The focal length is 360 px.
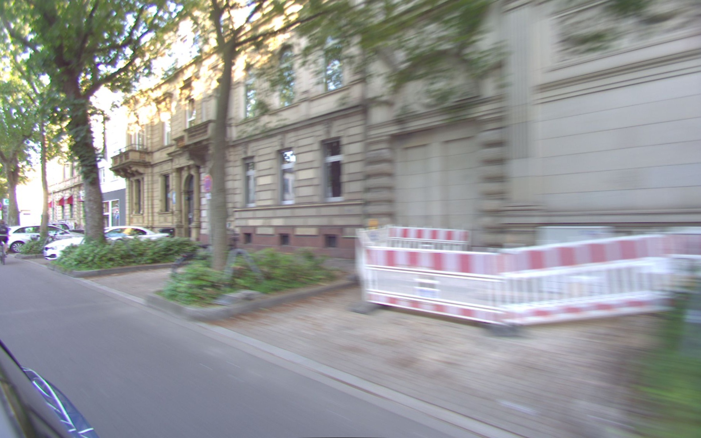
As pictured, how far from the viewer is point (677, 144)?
22.0 feet

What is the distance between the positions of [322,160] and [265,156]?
328cm

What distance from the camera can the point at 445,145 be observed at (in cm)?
1013

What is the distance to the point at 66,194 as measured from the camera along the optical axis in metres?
36.9

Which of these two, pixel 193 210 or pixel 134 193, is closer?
pixel 193 210

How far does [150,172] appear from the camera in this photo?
23104 mm

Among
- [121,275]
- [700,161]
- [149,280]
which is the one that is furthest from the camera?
[121,275]

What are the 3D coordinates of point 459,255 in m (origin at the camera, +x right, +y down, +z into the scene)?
(1.58, 0.51, 5.02)

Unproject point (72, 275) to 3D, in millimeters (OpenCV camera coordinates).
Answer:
(-7755, 1595, 10348)

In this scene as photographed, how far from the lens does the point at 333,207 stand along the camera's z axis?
12.5 metres

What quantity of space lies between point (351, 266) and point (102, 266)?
285 inches

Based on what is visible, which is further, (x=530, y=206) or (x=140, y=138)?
(x=140, y=138)

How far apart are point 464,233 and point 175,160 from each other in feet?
54.8

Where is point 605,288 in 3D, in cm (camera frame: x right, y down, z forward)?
(336, 88, 469)

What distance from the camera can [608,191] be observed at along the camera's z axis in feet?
24.3

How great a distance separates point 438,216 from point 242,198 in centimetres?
946

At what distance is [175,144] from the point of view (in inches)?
784

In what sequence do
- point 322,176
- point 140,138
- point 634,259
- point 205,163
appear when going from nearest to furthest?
point 634,259
point 322,176
point 205,163
point 140,138

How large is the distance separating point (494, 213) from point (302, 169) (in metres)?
7.16

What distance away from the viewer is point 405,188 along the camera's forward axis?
11.0 meters

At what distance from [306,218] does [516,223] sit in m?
7.38

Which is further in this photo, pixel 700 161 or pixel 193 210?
pixel 193 210

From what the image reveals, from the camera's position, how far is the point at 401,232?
33.5 feet
